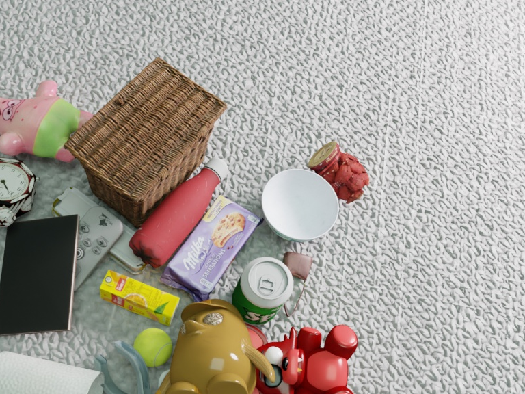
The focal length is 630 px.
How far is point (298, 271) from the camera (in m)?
1.139
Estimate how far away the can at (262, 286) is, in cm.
107.7
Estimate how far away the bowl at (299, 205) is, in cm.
118.0
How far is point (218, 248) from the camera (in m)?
1.114
